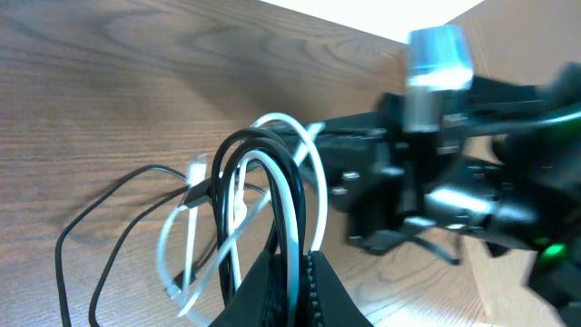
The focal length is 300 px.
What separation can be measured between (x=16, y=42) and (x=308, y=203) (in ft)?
1.342

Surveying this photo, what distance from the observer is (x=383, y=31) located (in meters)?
0.764

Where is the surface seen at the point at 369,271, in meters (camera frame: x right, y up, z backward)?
(0.142, -0.199, -0.546)

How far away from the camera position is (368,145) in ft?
0.601

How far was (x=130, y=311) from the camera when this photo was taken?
0.304 meters

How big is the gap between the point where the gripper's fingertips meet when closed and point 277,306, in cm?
1.9

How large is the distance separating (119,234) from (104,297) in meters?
0.062

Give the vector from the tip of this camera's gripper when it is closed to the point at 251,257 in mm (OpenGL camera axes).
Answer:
(-55, -95, -310)

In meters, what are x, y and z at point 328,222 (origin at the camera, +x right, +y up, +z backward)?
(0.061, -0.100, -0.507)

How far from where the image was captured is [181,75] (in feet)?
1.307

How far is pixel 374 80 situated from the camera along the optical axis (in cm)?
70.8

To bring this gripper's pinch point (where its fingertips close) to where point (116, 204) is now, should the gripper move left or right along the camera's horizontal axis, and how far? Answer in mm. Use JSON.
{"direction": "left", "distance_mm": 190}

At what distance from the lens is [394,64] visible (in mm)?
796

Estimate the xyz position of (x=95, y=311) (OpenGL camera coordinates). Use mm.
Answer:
(-193, -145, -286)

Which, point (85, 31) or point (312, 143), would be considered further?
point (85, 31)

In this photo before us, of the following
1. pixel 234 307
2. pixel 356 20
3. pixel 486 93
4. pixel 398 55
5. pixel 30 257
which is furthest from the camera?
pixel 398 55

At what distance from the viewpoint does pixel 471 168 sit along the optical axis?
19.3cm

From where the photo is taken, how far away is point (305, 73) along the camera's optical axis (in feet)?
1.835

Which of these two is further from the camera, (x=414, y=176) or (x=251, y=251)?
(x=251, y=251)

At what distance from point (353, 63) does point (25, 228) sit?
627mm

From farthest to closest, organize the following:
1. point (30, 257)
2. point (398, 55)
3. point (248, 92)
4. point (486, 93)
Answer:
point (398, 55)
point (248, 92)
point (30, 257)
point (486, 93)

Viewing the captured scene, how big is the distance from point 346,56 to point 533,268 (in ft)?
1.834

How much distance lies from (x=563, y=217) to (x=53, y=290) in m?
0.414

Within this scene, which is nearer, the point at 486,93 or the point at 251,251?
the point at 486,93

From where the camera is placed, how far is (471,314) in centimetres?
75.2

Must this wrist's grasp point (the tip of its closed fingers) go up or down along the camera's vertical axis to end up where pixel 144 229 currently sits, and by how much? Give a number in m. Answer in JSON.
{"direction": "down", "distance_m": 0.040}

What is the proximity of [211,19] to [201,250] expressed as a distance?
340 mm
